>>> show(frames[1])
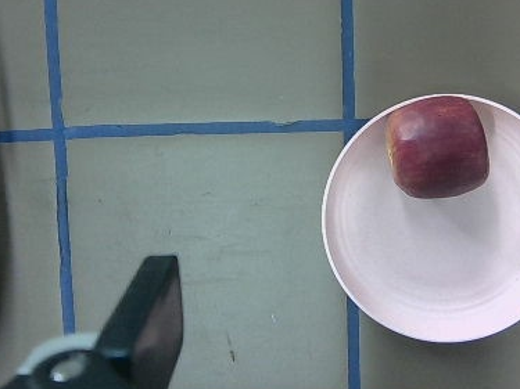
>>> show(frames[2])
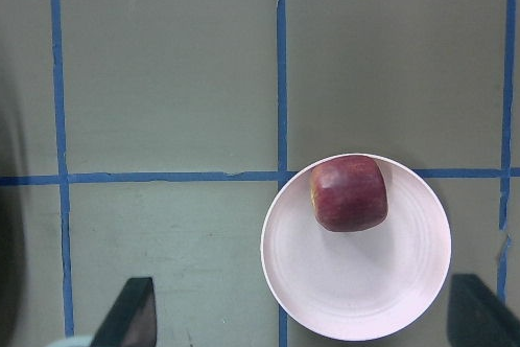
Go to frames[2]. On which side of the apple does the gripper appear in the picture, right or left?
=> left
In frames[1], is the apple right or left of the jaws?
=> right
